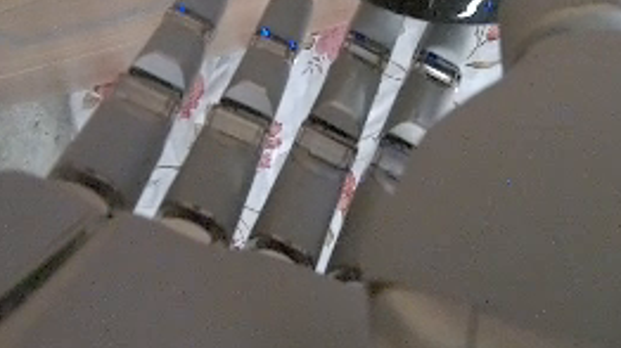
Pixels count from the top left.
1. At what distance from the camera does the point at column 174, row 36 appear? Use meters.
Roughly 0.143 meters.
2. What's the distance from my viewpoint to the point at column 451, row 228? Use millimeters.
Roughly 56 millimeters from the viewpoint.
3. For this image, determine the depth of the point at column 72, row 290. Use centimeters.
I'd estimate 6.3 centimeters.
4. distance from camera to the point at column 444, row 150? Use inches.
Close to 2.5 inches.
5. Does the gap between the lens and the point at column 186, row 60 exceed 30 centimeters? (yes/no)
no
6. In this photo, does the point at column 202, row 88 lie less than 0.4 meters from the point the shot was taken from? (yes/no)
no
